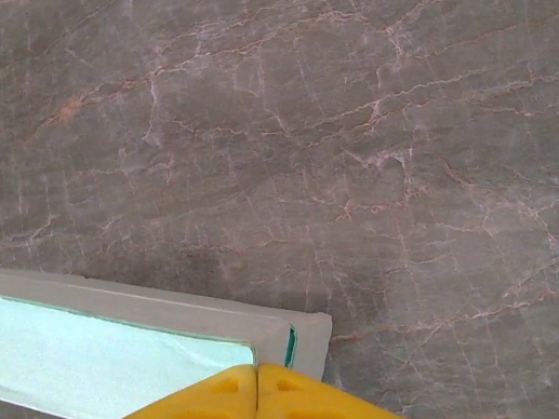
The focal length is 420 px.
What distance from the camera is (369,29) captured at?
24.6 centimetres

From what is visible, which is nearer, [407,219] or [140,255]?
[407,219]

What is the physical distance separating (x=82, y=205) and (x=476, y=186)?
229 mm

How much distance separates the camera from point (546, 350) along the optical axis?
203 millimetres

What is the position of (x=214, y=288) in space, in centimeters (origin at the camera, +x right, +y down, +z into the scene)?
(-3.7, 4.5, 23.7)

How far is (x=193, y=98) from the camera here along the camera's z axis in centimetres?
26.0

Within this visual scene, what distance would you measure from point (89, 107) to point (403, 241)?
21.3cm

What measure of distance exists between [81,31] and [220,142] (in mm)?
132

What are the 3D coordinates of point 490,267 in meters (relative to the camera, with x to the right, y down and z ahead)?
(0.105, 0.029, 0.214)

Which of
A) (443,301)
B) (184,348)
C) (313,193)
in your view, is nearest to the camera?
(184,348)

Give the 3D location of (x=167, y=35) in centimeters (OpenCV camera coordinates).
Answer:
(-7.2, -11.2, 27.1)

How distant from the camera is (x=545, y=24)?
22.9 cm

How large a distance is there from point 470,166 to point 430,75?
0.181 feet

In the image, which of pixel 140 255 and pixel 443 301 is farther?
pixel 140 255

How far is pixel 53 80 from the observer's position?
281mm

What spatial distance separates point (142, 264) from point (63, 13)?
187 millimetres

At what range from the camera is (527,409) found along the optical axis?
0.200 metres

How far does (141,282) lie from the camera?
246 millimetres

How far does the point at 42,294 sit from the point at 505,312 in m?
0.203

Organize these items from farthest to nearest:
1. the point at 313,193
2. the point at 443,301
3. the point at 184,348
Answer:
the point at 313,193 > the point at 443,301 > the point at 184,348

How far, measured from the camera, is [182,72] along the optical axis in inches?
10.40

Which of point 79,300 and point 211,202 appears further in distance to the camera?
point 211,202

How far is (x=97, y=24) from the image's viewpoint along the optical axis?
0.282m
